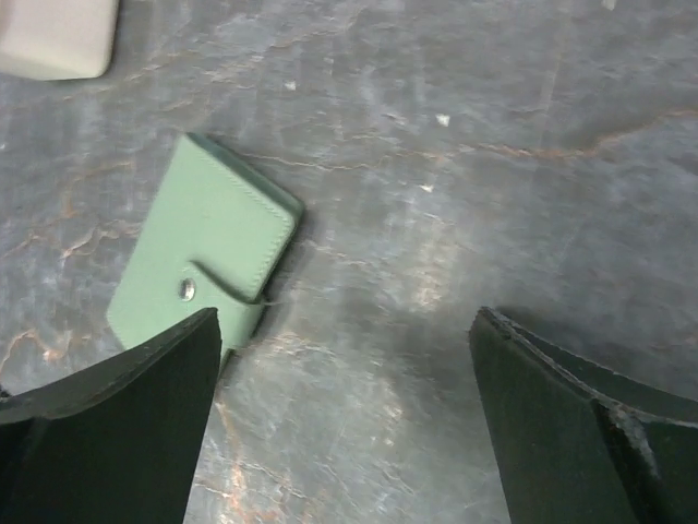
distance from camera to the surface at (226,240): 19.9 cm.
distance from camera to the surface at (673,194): 12.7 cm.
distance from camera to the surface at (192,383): 12.2 cm.
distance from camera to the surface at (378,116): 17.6 cm.
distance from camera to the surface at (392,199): 17.2 cm.
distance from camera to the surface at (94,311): 26.9 cm.
